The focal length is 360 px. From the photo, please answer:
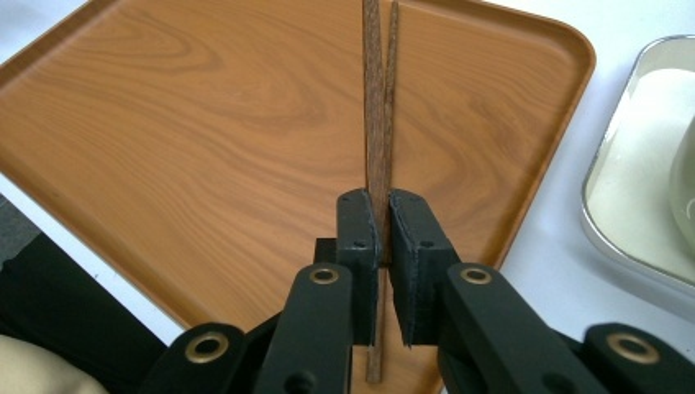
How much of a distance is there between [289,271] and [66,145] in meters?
0.19

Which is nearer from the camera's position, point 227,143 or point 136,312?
point 136,312

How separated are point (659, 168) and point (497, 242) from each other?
9.7cm

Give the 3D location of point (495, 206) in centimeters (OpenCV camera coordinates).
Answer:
(7.6, 0.5, 18.2)

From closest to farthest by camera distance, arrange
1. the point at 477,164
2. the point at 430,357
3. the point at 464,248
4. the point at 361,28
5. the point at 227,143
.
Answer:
the point at 430,357 → the point at 464,248 → the point at 477,164 → the point at 227,143 → the point at 361,28

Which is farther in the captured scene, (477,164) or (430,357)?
(477,164)

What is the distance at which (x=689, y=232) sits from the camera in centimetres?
14.3

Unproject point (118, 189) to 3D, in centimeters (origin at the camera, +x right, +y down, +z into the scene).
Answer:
(-14.1, -0.4, 21.9)

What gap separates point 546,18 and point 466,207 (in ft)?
0.46

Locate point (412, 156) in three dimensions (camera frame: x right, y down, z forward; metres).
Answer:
(0.037, -0.022, 0.201)

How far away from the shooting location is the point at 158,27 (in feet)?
0.95

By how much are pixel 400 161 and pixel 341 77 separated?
0.08 m

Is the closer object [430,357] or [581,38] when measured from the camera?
[430,357]

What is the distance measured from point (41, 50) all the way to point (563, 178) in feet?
1.29

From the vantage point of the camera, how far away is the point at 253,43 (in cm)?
26.5

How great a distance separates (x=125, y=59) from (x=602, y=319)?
0.35 metres

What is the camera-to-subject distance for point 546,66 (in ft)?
0.72

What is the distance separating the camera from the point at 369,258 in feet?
0.25

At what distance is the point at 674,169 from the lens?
14.8 centimetres

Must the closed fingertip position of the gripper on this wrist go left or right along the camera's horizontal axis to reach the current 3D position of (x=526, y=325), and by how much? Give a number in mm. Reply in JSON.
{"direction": "right", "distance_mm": 20}

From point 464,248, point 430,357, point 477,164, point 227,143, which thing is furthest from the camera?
point 227,143

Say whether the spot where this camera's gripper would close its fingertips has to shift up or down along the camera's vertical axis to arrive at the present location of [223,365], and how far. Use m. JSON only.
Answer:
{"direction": "down", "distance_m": 0.018}

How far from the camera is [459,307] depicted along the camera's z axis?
6.4 cm

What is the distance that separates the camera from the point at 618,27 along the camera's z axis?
0.756 feet

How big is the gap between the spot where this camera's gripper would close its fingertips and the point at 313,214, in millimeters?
85

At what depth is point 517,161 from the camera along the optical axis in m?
0.19

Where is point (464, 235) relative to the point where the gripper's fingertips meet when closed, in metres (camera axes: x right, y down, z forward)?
(0.050, 0.013, 0.064)
